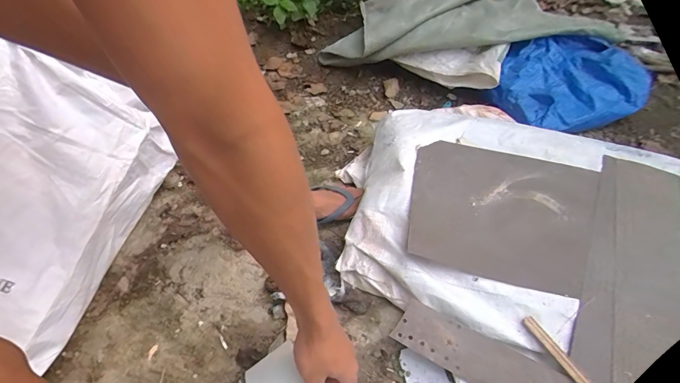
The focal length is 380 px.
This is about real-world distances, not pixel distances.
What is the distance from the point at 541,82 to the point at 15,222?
1268 millimetres

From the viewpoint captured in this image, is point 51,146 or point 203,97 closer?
point 203,97

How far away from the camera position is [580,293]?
712mm

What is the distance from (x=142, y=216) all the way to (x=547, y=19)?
4.499 ft

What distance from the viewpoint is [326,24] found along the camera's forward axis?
1.62 metres

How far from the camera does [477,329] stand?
691mm

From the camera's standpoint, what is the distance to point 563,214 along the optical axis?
0.81 meters

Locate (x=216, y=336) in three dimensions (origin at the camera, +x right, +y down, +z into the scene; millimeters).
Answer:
(-253, 296, 778)

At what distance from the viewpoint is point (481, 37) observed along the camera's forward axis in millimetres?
1171

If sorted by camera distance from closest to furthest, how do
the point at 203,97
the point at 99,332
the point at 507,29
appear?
the point at 203,97 → the point at 99,332 → the point at 507,29

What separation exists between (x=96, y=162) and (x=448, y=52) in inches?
38.76

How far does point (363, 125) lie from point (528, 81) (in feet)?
1.61

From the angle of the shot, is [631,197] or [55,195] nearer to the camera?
[55,195]

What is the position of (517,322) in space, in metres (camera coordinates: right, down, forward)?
(0.323, 0.238, 0.694)

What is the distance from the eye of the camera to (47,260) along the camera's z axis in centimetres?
69.6

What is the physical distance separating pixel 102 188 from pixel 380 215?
0.56m

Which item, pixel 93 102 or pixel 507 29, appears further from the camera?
pixel 507 29

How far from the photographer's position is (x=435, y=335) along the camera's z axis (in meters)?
0.68

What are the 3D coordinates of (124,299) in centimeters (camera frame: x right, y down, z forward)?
(-47.4, 23.9, 84.0)

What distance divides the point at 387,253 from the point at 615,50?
906 millimetres

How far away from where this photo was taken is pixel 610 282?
28.52 inches

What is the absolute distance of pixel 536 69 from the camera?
3.617ft

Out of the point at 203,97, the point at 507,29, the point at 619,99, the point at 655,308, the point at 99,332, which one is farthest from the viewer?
the point at 507,29
